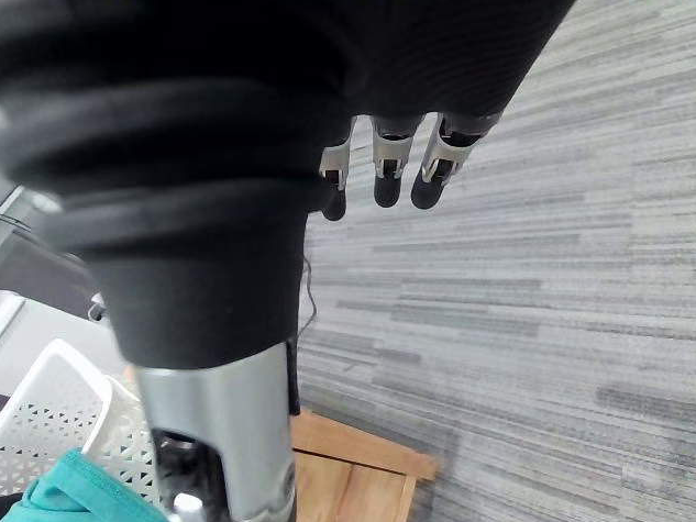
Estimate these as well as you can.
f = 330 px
**Question:** How far apart are the spot at <551, 378> and the spot at <372, 17> in real space, point to point, in centimeters?
**Answer:** Close to 68.1 centimetres.

**Question:** Could you figure out which of the spot at <366, 257> and the spot at <36, 312> is farther away?
**Answer:** My answer is the spot at <366, 257>.

**Question:** Depth of the spot at <457, 155> from the viewer, in centimeters?
**Answer:** 13.8 centimetres.

**Question:** Tell me the distance from the viewpoint to the spot at <614, 58>. [centimeters]
**Answer:** I'd say 87.0 centimetres.

**Question:** Depth estimate for the spot at <530, 408>, please. [centimeters]
**Answer:** It's about 57.4 centimetres away.

**Question:** Depth to the spot at <372, 17>, please. [centimeters]
**Answer:** Roughly 5.0 centimetres.

**Question:** what is distance of the spot at <551, 378> to the camera
[centimeters]
**Answer:** Close to 58.1 centimetres.

**Question:** How far is the spot at <530, 408> to the spot at <36, 312>, in centimeters?
**Answer:** About 88.5 centimetres.

